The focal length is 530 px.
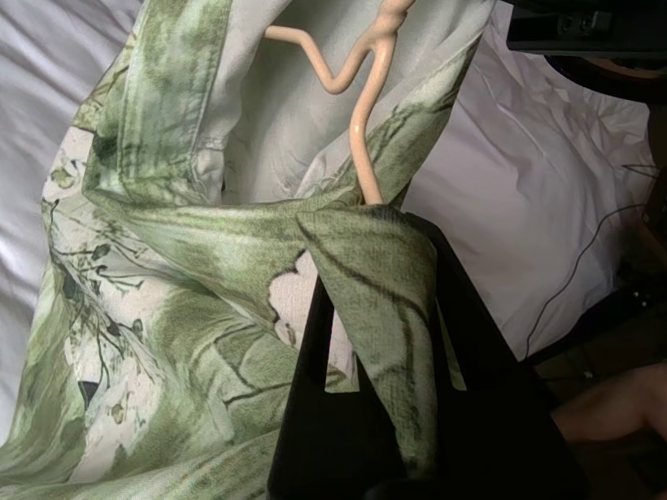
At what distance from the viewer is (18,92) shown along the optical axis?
47.0 cm

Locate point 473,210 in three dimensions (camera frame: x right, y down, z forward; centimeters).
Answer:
(28.9, -8.2, 108.9)

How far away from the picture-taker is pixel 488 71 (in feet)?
3.771

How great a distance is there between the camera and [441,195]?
1.121 meters

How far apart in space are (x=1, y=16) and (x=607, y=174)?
3.669 feet

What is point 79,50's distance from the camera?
1.777ft

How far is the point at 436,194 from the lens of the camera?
112.5cm

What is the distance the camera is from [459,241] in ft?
3.494

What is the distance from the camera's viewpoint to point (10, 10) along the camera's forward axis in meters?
0.516

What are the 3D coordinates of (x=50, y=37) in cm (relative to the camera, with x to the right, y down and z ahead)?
(-28.4, -21.3, 52.7)

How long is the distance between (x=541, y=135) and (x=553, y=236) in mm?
233

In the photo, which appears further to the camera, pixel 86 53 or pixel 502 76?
pixel 502 76

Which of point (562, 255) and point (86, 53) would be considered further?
point (562, 255)

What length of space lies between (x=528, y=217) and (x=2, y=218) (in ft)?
2.986

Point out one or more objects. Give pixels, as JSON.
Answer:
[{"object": "shirt", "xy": [164, 283]}]

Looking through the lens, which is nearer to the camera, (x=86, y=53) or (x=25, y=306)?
(x=25, y=306)

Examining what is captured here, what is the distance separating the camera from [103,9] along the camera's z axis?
0.596m

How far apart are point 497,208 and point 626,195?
315 millimetres
